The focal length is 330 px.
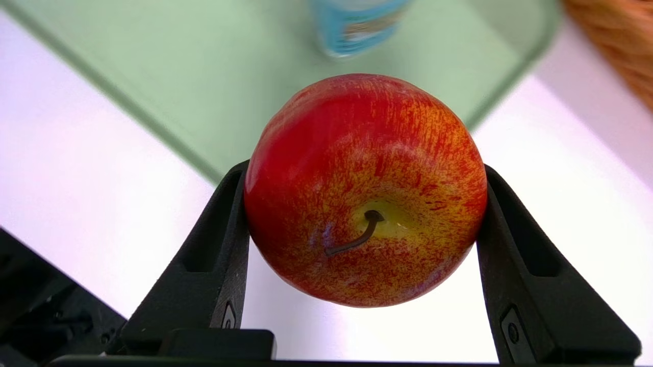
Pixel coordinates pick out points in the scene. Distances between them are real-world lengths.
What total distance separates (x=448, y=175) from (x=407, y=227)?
0.02m

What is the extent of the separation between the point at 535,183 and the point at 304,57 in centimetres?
20.9

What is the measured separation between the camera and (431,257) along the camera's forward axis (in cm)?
9.7

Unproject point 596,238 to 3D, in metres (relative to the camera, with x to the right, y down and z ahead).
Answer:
(0.224, 0.045, 0.275)

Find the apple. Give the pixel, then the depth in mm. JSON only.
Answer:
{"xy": [365, 189], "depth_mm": 89}

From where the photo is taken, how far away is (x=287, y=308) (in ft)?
0.91

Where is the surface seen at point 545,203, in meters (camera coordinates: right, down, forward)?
(0.177, 0.014, 0.269)

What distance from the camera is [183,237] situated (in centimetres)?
26.7

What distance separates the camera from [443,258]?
98 millimetres

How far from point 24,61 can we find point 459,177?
1.046 feet

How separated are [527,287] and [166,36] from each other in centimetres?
27.2

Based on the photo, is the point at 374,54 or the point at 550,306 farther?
the point at 374,54

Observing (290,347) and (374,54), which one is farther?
(290,347)

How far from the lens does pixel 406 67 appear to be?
0.25m

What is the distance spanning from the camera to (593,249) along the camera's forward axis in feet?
0.91

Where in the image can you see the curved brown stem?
(371,228)

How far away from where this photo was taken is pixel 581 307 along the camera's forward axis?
0.07 meters

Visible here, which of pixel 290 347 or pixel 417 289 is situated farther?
pixel 290 347

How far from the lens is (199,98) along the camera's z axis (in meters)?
0.25
